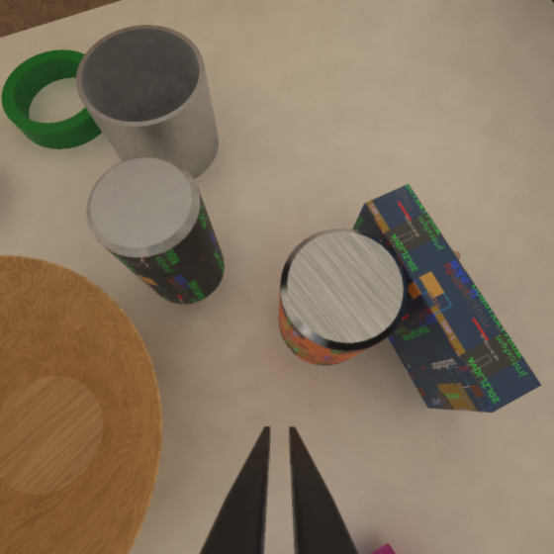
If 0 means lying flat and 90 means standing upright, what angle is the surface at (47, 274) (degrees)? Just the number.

58

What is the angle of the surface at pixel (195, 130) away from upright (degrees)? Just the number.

1

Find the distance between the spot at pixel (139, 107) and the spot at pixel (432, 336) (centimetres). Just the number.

33.5

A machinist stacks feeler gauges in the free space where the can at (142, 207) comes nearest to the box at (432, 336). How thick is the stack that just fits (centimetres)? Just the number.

10.3

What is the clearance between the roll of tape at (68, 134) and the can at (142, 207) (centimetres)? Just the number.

13.5

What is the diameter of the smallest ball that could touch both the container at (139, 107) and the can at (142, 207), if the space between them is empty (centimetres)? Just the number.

5.0

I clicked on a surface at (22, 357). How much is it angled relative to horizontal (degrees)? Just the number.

50

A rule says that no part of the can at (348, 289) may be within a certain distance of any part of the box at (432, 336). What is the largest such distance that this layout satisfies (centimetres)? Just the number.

0.5

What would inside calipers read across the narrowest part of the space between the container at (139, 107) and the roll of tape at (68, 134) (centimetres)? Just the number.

1.8

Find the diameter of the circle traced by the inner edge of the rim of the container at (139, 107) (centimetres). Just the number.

9.0

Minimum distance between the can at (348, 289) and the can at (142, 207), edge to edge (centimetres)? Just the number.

5.6

